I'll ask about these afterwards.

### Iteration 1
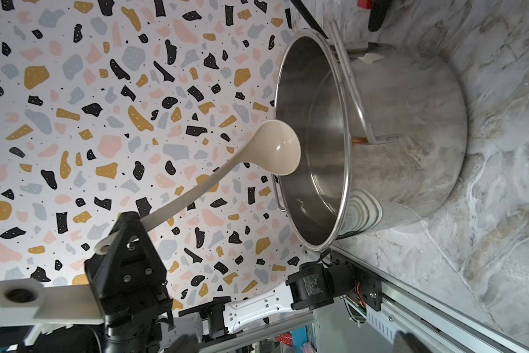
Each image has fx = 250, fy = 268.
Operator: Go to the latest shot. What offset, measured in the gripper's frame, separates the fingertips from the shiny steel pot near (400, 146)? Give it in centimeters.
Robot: 10.4 cm to the right, 2.4 cm up and 19.2 cm forward to get there.

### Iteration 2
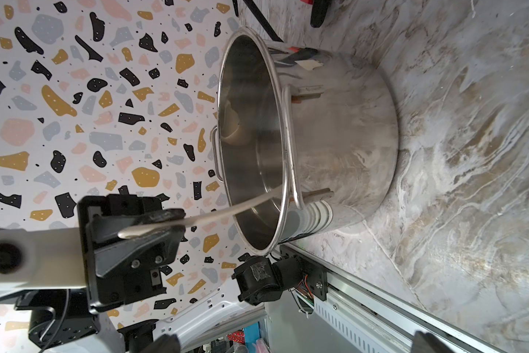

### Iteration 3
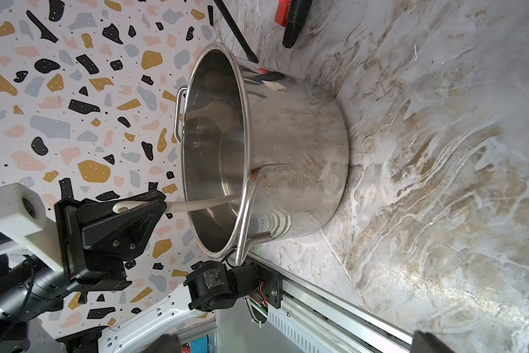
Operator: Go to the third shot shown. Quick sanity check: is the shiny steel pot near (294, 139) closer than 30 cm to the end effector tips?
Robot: yes

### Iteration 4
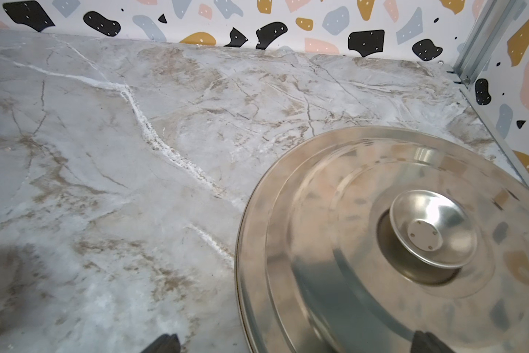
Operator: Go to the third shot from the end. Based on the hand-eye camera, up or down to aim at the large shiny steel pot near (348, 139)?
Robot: It's up.
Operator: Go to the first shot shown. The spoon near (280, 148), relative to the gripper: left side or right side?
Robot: Confirmed: left.
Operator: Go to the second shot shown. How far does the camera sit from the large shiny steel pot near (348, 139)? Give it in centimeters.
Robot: Looks like 27.0 cm.
